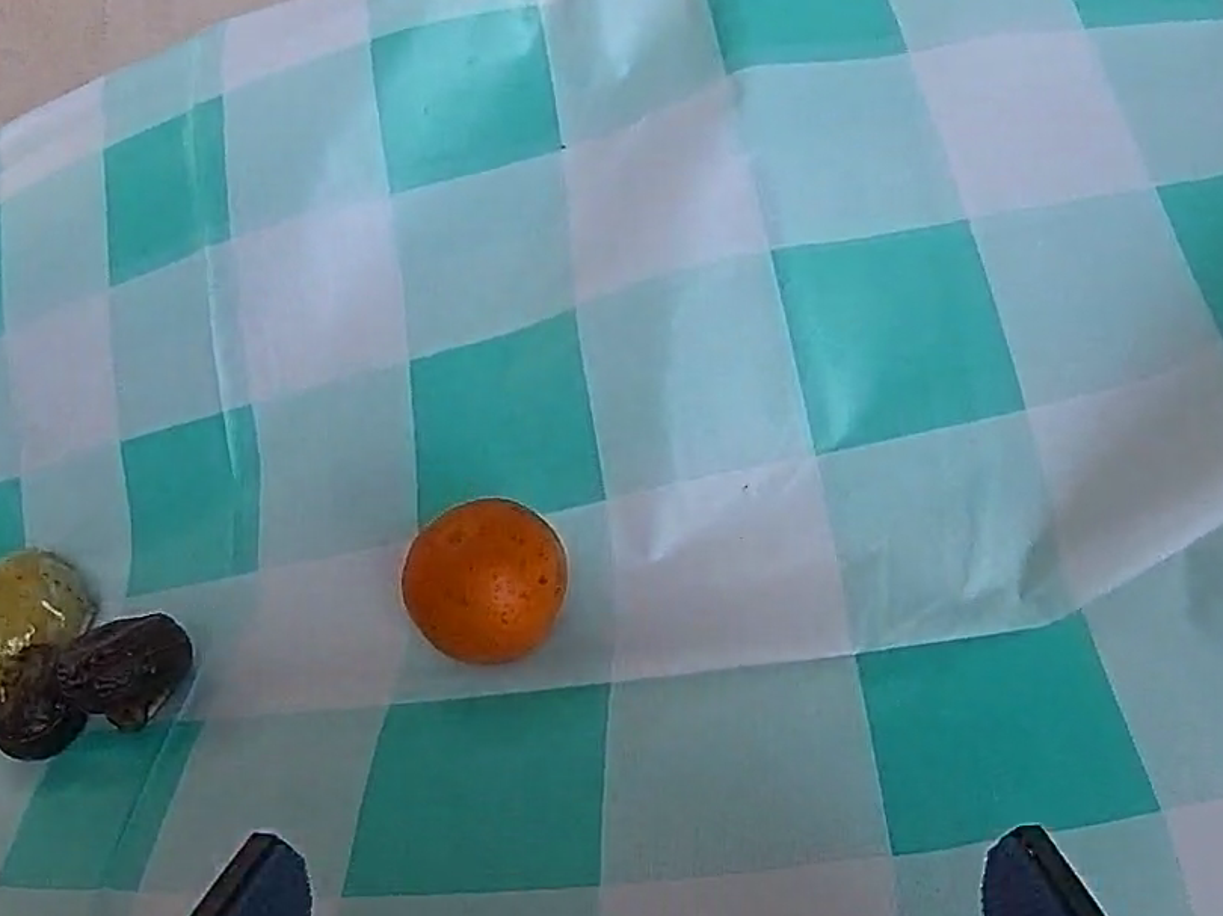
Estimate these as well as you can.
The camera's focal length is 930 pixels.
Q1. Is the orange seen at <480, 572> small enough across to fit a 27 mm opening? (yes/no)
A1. no

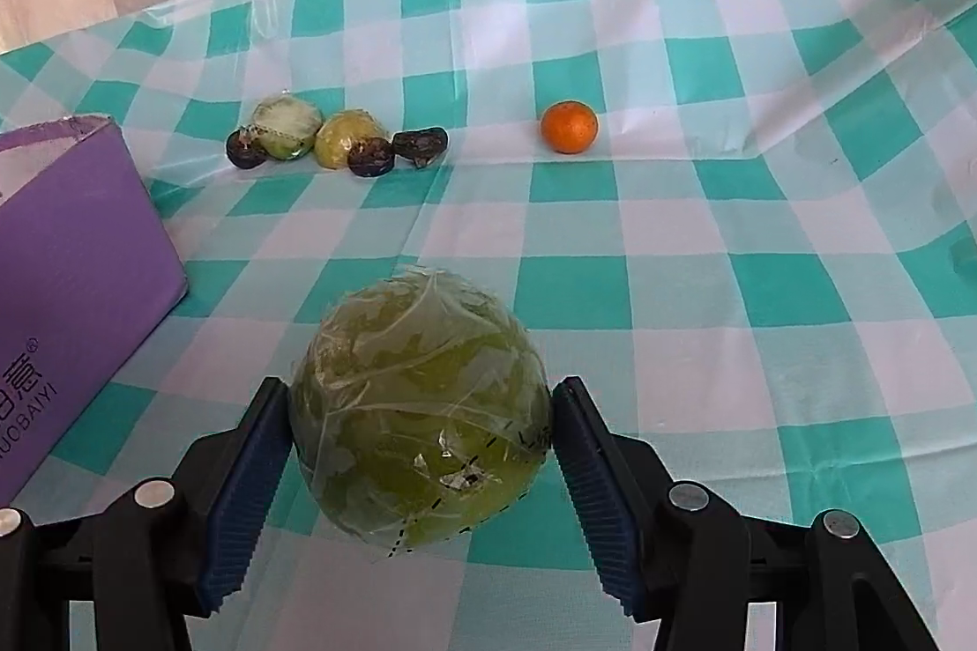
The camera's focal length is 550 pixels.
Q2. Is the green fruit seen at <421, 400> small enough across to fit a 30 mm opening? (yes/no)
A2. no

